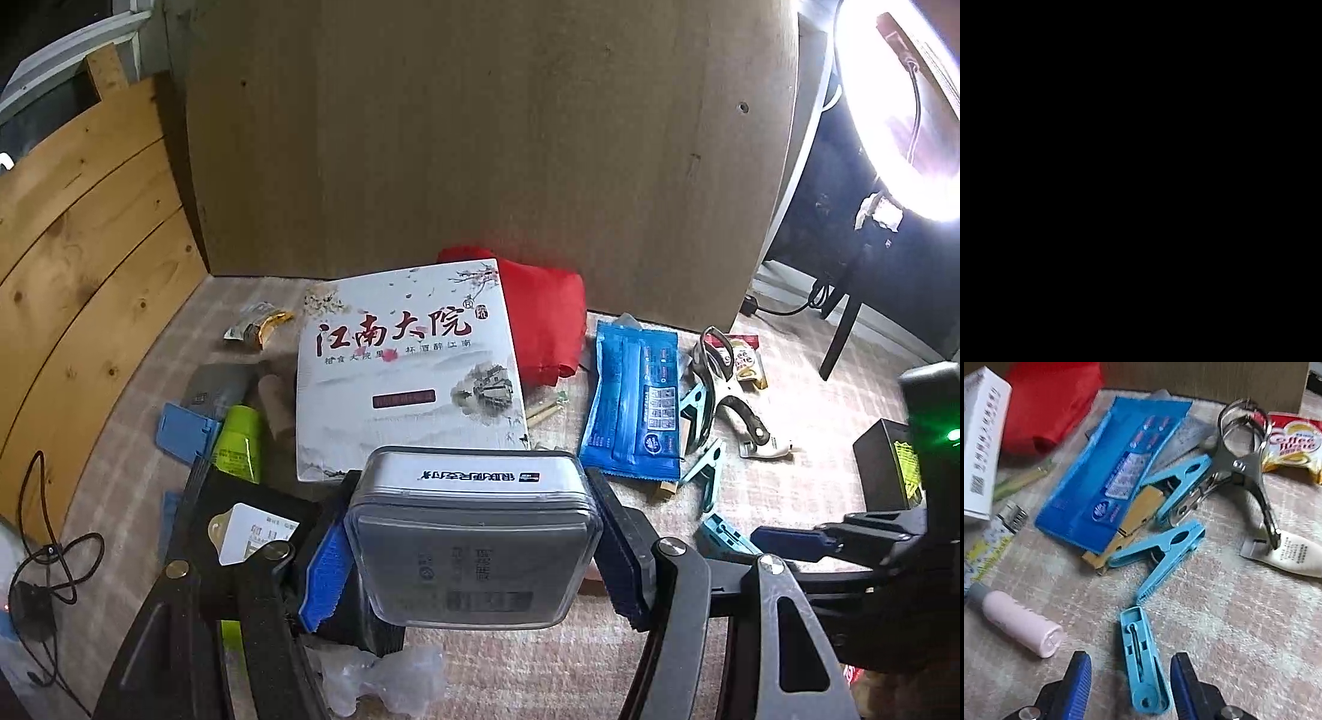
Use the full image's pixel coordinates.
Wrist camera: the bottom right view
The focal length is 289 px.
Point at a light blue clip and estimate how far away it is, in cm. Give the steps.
Location: (1143, 666)
Edge pixels: (1124, 666), (1160, 657)
Size in pixels = sqrt((1160 - 1124)^2 + (666 - 657)^2) = 37 px
Physical size: about 1.8 cm
Depth = focal length * physical size / size in pixels = 289 * 1.8 / 37 = 14.1 cm
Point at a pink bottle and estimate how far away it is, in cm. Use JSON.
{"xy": [1021, 619], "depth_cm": 14.7}
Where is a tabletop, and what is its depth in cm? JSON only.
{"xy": [1292, 647], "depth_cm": 13.0}
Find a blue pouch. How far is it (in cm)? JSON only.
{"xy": [1114, 469], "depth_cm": 17.2}
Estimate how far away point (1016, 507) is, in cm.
18.5
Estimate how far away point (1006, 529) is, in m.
0.184
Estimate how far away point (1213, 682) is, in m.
0.134
